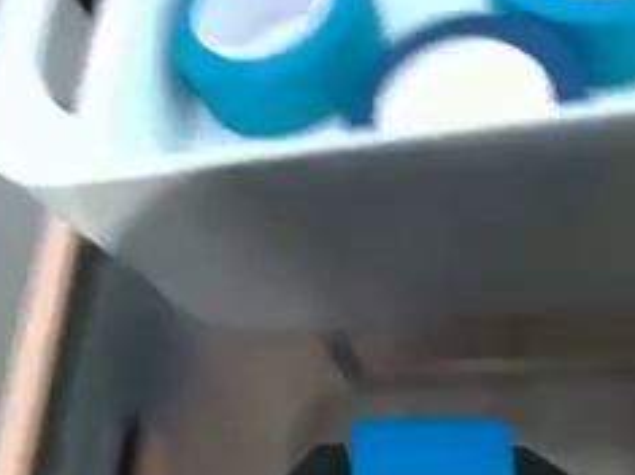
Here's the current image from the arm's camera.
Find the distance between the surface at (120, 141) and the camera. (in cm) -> 23.5 centimetres
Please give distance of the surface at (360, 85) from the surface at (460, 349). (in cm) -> 8.3 centimetres
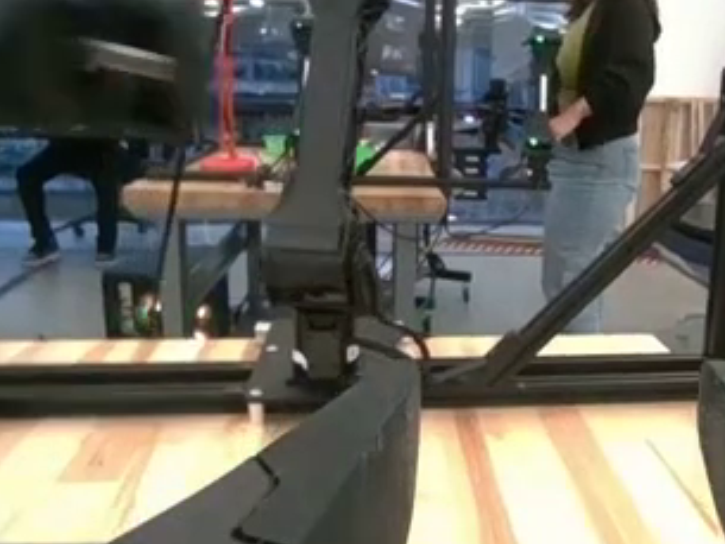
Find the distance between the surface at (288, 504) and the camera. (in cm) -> 6.7 centimetres
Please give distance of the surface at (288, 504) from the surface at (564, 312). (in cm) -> 59.8 centimetres
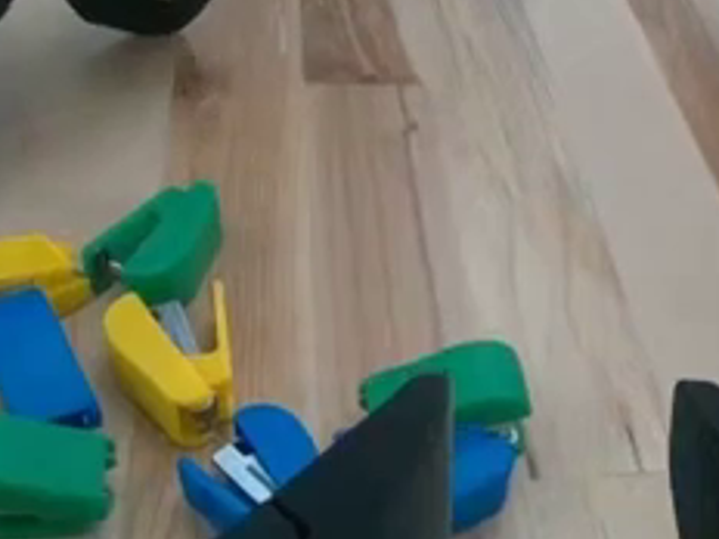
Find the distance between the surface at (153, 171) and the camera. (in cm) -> 31.3 centimetres
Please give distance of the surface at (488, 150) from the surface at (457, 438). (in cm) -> 12.8 centimetres
